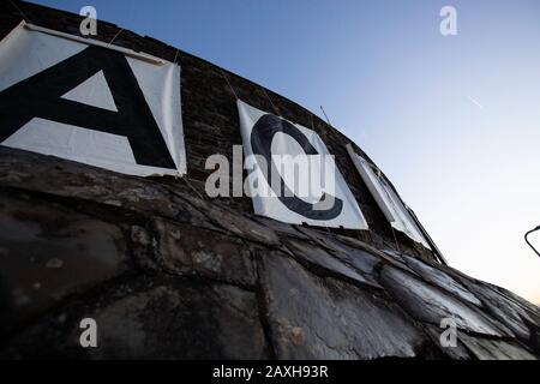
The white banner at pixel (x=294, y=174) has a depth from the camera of 4.02 meters.
